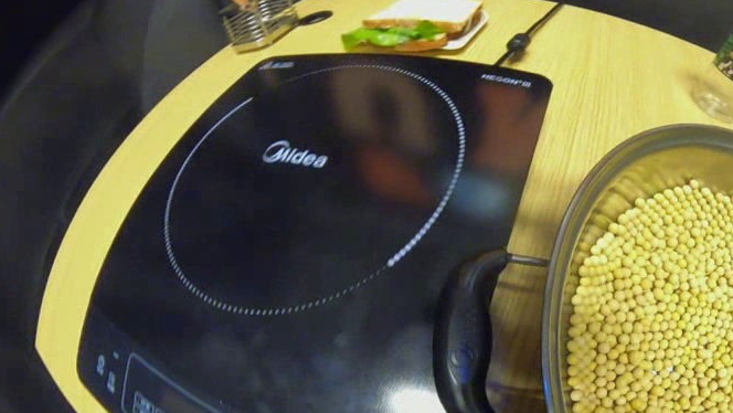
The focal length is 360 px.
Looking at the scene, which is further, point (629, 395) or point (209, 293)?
point (209, 293)

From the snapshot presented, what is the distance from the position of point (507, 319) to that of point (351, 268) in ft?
0.263

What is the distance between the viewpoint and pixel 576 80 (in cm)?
26.0

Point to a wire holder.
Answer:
(259, 14)

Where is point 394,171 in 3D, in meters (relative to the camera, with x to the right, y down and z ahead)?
(0.014, -0.020, 0.182)

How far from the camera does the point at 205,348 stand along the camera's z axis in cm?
14.8

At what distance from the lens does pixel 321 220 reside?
17.4 centimetres

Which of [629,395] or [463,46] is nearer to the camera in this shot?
[629,395]

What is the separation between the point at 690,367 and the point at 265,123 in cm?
30.8

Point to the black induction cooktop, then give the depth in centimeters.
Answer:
(307, 237), 17.0 centimeters

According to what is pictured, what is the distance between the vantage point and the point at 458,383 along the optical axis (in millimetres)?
100

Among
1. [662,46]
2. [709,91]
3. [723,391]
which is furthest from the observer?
[662,46]

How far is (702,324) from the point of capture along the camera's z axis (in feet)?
0.361

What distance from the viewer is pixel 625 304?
0.427 ft

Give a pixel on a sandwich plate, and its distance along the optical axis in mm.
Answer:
[417,22], 305 mm

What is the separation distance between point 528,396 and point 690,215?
0.156 m

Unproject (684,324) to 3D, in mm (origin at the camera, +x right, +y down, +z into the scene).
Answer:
(158, 61, 114)

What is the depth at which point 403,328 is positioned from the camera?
0.133 m

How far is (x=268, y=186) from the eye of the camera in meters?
0.198

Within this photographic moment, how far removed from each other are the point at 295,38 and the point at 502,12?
0.864 feet
